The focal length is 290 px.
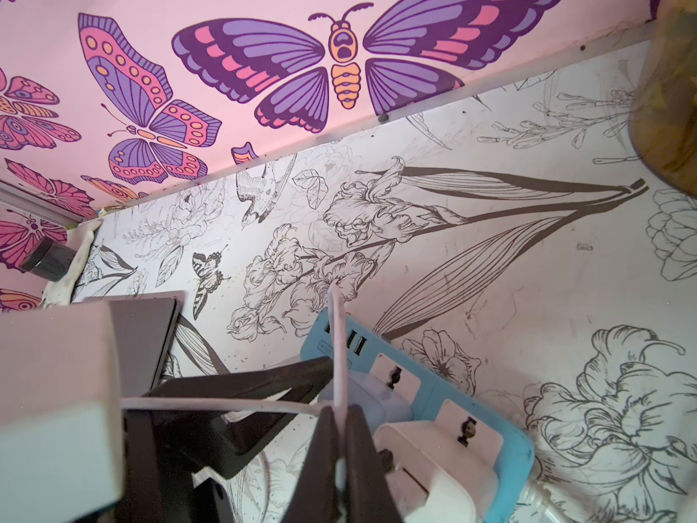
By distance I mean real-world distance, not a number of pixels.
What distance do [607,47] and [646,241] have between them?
6.81 inches

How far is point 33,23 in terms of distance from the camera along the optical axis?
304 mm

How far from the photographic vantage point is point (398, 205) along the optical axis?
28.3cm

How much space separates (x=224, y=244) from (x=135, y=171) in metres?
0.299

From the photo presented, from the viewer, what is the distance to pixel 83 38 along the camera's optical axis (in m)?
0.314

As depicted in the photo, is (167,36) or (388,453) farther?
(167,36)

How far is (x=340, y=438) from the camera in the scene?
8.2 centimetres

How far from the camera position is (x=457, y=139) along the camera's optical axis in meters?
0.278

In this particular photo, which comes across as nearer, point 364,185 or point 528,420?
point 528,420

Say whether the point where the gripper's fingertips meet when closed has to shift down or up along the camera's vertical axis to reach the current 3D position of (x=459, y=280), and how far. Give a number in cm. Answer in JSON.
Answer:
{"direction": "up", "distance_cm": 3.5}

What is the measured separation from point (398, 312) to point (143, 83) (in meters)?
0.406

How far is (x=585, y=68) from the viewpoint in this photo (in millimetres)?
247

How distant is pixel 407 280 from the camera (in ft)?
0.831

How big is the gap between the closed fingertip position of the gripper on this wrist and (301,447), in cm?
17.9

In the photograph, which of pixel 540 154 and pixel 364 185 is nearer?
pixel 540 154

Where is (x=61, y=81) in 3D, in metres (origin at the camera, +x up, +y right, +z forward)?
(0.220, -0.376, 0.368)

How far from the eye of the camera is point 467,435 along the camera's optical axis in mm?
171

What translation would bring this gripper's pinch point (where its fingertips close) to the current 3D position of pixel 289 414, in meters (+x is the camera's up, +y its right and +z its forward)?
(-0.025, -0.028, 0.057)

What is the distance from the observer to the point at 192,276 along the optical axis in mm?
393

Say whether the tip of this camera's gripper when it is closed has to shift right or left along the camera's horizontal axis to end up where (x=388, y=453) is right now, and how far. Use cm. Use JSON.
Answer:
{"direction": "right", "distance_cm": 1.9}

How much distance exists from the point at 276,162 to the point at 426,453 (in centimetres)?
36.1

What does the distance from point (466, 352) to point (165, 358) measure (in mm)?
342

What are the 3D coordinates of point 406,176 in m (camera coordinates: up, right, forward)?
(0.079, 0.056, 0.291)

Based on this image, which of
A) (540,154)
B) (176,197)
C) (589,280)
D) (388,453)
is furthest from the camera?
(176,197)

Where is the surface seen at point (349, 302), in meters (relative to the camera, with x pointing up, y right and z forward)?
(-0.035, 0.000, 0.271)

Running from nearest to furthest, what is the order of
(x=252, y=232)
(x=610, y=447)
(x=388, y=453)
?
(x=388, y=453)
(x=610, y=447)
(x=252, y=232)

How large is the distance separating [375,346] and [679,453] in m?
0.163
